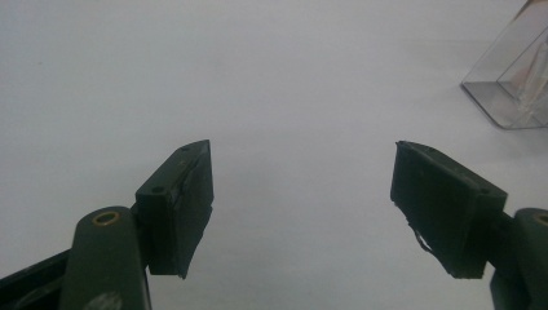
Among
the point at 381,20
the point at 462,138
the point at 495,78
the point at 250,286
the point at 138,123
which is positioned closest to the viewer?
the point at 250,286

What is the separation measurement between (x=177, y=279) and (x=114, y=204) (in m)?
0.052

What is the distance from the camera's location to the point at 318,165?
0.576 ft

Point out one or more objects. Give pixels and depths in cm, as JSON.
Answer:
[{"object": "organizer", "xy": [511, 91], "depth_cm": 23.0}]

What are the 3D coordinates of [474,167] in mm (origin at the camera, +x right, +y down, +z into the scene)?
(139, 8, 193)

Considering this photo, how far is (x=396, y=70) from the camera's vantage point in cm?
25.5

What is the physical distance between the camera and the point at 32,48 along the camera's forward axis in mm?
204

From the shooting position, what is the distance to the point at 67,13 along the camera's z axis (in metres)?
0.237

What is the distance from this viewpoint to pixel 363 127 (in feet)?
0.665

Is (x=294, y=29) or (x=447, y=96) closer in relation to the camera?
(x=447, y=96)

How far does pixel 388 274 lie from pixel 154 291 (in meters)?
0.110

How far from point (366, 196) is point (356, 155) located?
0.031 metres

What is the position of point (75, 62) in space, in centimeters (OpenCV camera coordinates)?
(-14.4, -6.7, 20.2)

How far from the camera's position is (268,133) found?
0.185m

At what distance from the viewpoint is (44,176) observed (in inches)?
5.75

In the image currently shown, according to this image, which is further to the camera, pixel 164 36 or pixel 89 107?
pixel 164 36

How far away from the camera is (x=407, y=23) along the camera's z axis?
0.319 m

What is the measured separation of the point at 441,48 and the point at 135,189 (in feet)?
1.044
